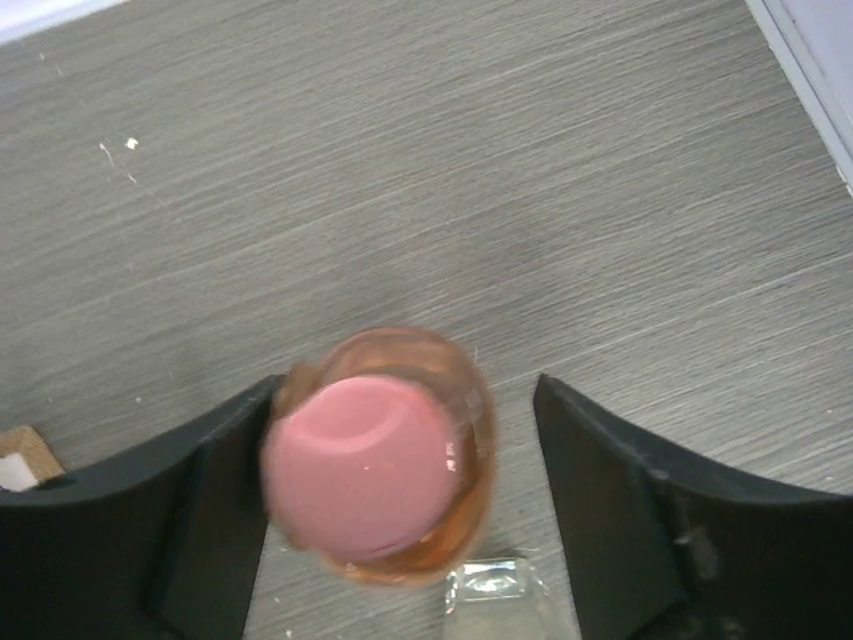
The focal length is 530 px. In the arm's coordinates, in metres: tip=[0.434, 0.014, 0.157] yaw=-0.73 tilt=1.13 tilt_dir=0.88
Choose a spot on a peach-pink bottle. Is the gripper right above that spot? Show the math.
Peach-pink bottle: at (377, 456)
Where the gripper would land: (434, 422)
Offset right in the picture ~ -0.003 m
Offset up in the picture ~ -0.019 m
Picture right, in the arm's axes = (cos(yaw), sin(yaw)) = (cos(-0.73), sin(-0.73)) = (0.745, -0.667)
Picture up, in the arm's axes = (-sin(yaw), cos(yaw)) = (0.667, 0.745)
Move = offset right * picture right + offset up * picture up = -0.003 * (0.745, -0.667) + (-0.019) * (0.667, 0.745) = (-0.015, -0.012) m
Target = tip + move = (0.434, 0.014) + (-0.015, -0.012) = (0.419, 0.002) m
Distance to move = sqrt((-0.015)**2 + (-0.012)**2) = 0.019 m
Lined up (within 0.02 m)? 0.019 < 0.02, so yes
